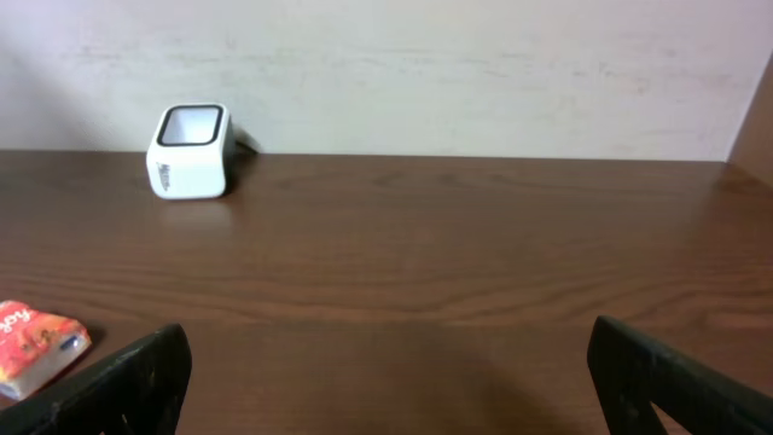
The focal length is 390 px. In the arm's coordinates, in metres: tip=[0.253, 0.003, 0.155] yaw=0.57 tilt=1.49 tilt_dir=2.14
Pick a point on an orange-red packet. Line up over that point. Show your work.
Orange-red packet: at (44, 338)
Where the gripper would land: below the image
Error right in the image ≈ -0.225 m
Error up in the image ≈ 0.117 m
Image right, in the arm's axes = (cos(yaw), sin(yaw)) = (cos(0.57), sin(0.57)) = (0.842, 0.540)
Image up, in the arm's axes = (-sin(yaw), cos(yaw)) = (-0.540, 0.842)
Move = error right · image right + error up · image up = -0.225 · (0.842, 0.540) + 0.117 · (-0.540, 0.842) = (-0.253, -0.023) m
Goal = tip + move = (0.253, 0.003) + (-0.253, -0.023) = (0.000, -0.020) m
Length of the move = √((-0.253)² + (-0.023)²) = 0.254 m
Lined up already (within 0.02 m)? 0.254 ≥ 0.02, so no
